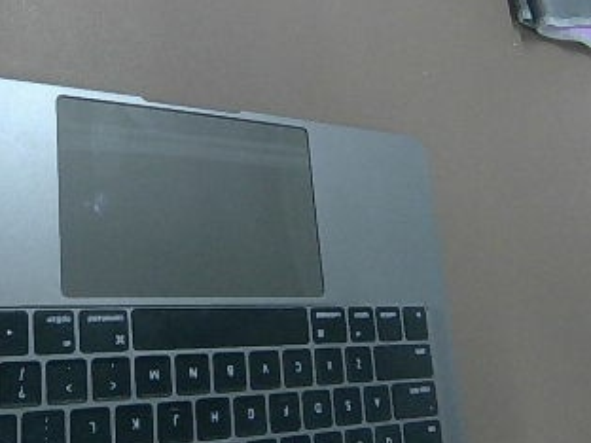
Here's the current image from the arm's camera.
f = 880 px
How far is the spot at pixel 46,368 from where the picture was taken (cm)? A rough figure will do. 33 centimetres.
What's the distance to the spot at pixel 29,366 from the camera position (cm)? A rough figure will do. I'd estimate 33 centimetres.
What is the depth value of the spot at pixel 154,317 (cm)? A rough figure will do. 37 centimetres.
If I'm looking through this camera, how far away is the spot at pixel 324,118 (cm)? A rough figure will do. 47 centimetres, roughly.
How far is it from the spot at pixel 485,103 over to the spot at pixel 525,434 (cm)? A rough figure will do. My estimate is 20 centimetres.
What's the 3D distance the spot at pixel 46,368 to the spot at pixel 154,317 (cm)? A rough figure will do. They're about 5 centimetres apart.
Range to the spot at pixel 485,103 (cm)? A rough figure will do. 55 centimetres or so.
